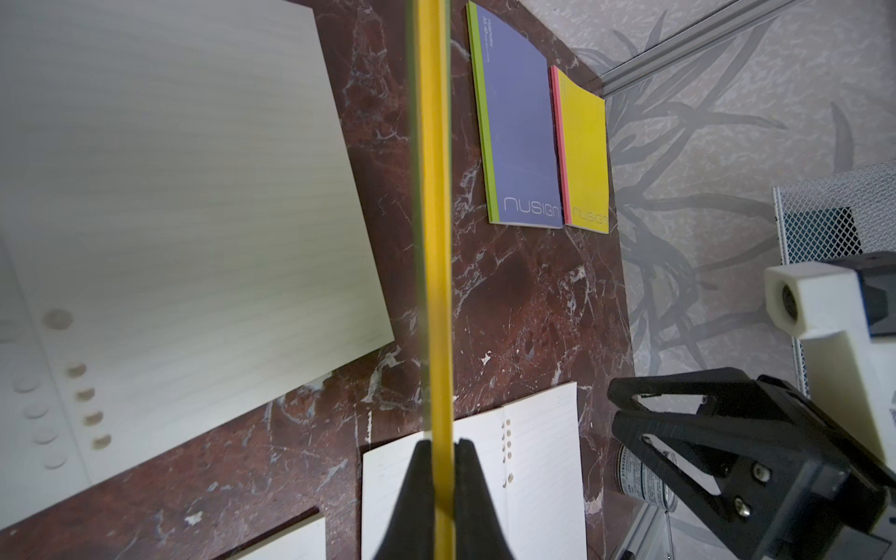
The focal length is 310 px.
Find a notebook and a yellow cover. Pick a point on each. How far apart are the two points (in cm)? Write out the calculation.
Notebook: pixel (524, 436), depth ≈ 31.7 cm
Yellow cover: pixel (580, 115), depth ≈ 47.3 cm
Gap in the image plane ≈ 40.0 cm
Depth gap = 47.3 - 31.7 = 15.6 cm
Total distance = √(gap in the image plane² + depth gap²) = √(40.0² + 15.6²) = 42.9 cm
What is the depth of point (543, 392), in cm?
35.1
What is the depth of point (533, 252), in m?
0.371
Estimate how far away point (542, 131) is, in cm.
39.5
